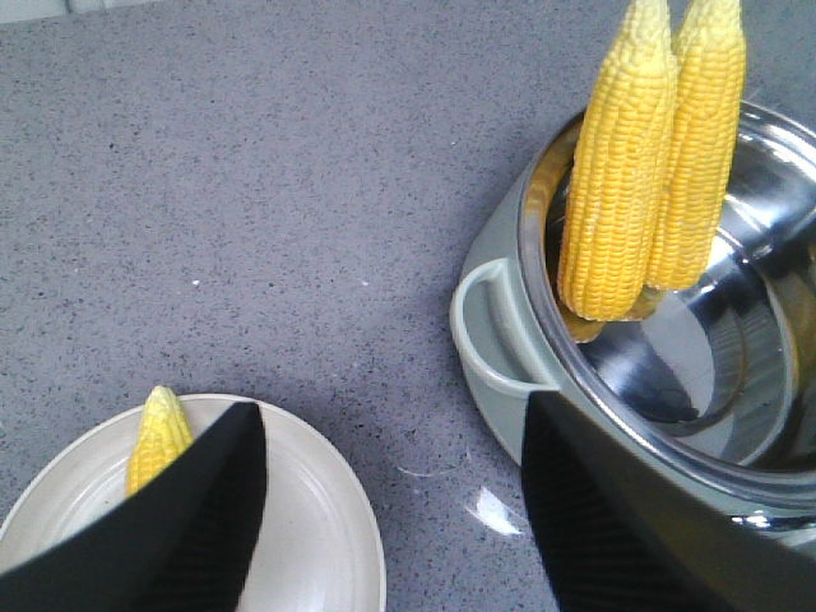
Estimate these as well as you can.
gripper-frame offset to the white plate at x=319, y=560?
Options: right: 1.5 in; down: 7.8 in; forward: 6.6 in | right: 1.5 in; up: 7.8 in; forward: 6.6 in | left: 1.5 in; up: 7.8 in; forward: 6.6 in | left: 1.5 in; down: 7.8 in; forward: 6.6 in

left: 1.5 in; down: 7.8 in; forward: 6.6 in

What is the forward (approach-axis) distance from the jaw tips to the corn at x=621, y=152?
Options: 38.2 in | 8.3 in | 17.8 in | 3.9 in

8.3 in

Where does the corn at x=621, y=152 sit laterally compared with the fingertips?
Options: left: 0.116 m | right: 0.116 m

right: 0.116 m

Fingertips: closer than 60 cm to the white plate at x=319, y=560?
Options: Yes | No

Yes

